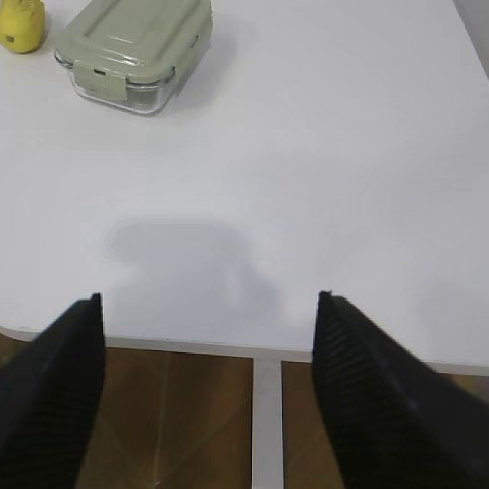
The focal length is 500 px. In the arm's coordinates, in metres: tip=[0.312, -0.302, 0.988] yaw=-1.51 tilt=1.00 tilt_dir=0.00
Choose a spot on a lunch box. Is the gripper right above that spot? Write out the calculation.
Lunch box: pixel (137, 46)
Spot straight below the gripper: (170, 459)
Gap right in the image ≈ -0.037 m
Gap up in the image ≈ 0.301 m
Image right, in the arm's axes = (cos(yaw), sin(yaw)) = (cos(-1.51), sin(-1.51)) = (0.061, -0.998)
Image up, in the arm's axes = (-sin(yaw), cos(yaw)) = (0.998, 0.061)
Move = gap right × image right + gap up × image up = -0.037 × (0.061, -0.998) + 0.301 × (0.998, 0.061) = (0.298, 0.055) m
Target = tip + move = (0.312, -0.302) + (0.298, 0.055) = (0.610, -0.247) m
Distance to move = √(0.298² + 0.055²) = 0.303 m
Lined up (within 0.02 m)? 0.303 ≥ 0.02, so no
